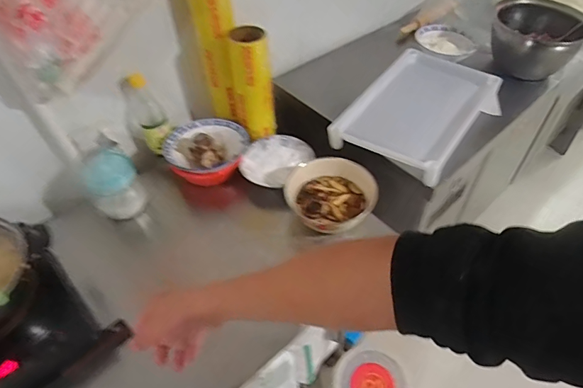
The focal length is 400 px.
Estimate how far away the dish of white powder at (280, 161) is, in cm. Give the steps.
Edges: (248, 181), (297, 137)
True span ≈ 16.4 cm
Span in pixels = sqrt((297 - 248)^2 + (181 - 137)^2) = 66 px
Depth = focal length * true span / span in pixels = 400 * 16.4 / 66 = 99.4 cm
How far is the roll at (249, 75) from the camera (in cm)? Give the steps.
Edges: (244, 25), (257, 139)
True span ≈ 28.3 cm
Span in pixels = sqrt((257 - 244)^2 + (139 - 25)^2) = 115 px
Depth = focal length * true span / span in pixels = 400 * 28.3 / 115 = 98.4 cm
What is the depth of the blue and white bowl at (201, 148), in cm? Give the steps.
Edges: (162, 145), (249, 145)
True span ≈ 21.3 cm
Span in pixels = 249 - 162 = 87 px
Depth = focal length * true span / span in pixels = 400 * 21.3 / 87 = 97.9 cm
